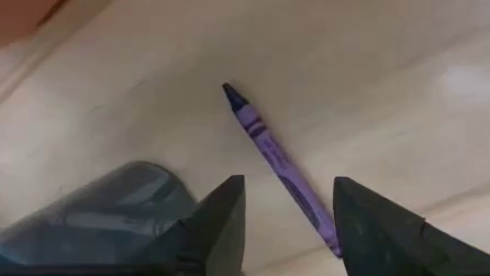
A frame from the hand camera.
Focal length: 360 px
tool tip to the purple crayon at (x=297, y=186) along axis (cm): 4.2
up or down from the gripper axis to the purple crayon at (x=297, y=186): down
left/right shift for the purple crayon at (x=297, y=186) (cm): 0.7 to the right
